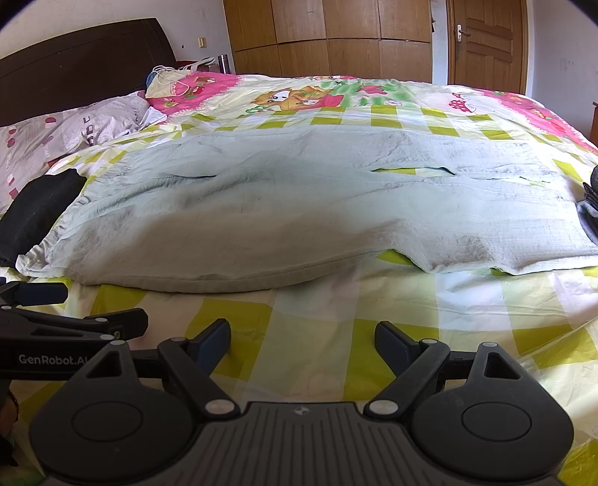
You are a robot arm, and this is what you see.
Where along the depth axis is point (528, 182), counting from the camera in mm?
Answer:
273 millimeters, roughly.
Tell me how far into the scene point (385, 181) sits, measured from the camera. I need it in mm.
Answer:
Approximately 283 millimeters.
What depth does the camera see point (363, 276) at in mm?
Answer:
It's 194 millimeters away.
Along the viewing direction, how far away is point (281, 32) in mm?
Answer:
I'd say 1731 millimeters.
